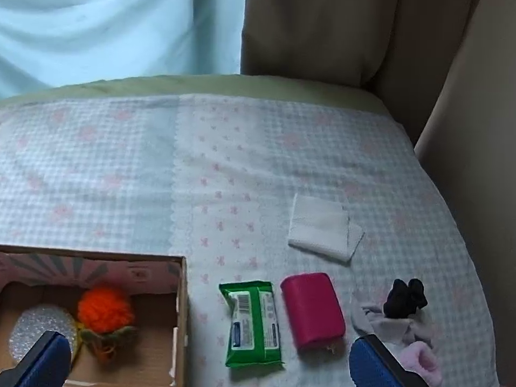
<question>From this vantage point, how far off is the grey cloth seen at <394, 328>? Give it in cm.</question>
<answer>About 40.8 cm from the camera.</answer>
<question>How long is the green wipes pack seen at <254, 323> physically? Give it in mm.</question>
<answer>Maybe 115 mm.</answer>
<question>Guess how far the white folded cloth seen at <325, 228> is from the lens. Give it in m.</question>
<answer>0.512 m or so.</answer>
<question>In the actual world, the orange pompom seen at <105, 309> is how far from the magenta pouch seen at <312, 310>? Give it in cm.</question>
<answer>Around 26.2 cm.</answer>
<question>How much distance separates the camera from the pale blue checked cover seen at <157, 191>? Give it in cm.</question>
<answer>56.6 cm.</answer>
